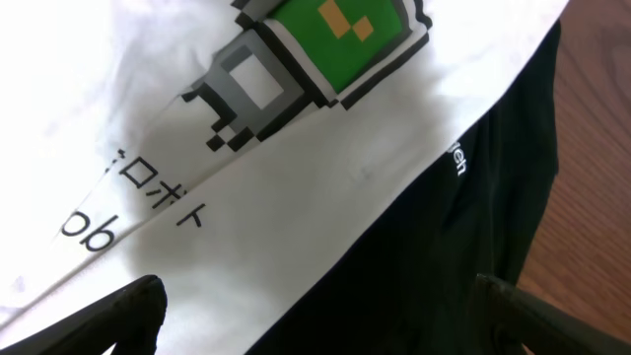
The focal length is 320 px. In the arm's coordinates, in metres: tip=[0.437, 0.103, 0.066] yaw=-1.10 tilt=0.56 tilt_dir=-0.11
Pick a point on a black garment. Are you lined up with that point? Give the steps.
Black garment: at (385, 307)
Where the gripper would land: (276, 249)
Offset right in the image ≈ 0.058 m
Offset up in the image ≈ -0.033 m
Image right, in the arm's axes = (cos(yaw), sin(yaw)) = (cos(-1.10), sin(-1.10)) = (0.454, -0.891)
Image up, in the arm's axes = (-sin(yaw), cos(yaw)) = (0.891, 0.454)
Move = offset right × image right + offset up × image up = 0.058 × (0.454, -0.891) + (-0.033) × (0.891, 0.454) = (-0.003, -0.067) m
New position = tip + move = (0.437, 0.103) + (-0.003, -0.067) = (0.434, 0.036) m
Length of the move = √((-0.003)² + (-0.067)²) = 0.067 m
Lined up (within 0.02 m)? 0.067 ≥ 0.02, so no
